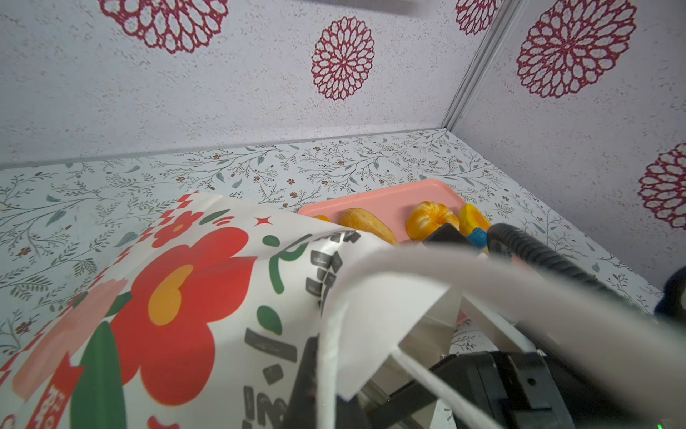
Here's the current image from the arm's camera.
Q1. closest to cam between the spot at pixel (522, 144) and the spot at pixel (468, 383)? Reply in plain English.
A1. It's the spot at pixel (468, 383).

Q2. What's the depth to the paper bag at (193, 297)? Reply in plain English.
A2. Roughly 0.131 meters from the viewpoint.

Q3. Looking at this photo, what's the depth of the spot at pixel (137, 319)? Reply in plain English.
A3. Depth: 0.131 meters.

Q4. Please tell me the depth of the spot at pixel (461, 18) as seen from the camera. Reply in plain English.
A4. Depth: 0.631 meters.

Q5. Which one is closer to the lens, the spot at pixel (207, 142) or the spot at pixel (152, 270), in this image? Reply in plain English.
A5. It's the spot at pixel (152, 270).

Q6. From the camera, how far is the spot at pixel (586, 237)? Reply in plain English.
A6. Somewhere near 0.539 meters.

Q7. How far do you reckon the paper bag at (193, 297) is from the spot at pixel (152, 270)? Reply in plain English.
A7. Roughly 0.054 meters in a straight line.

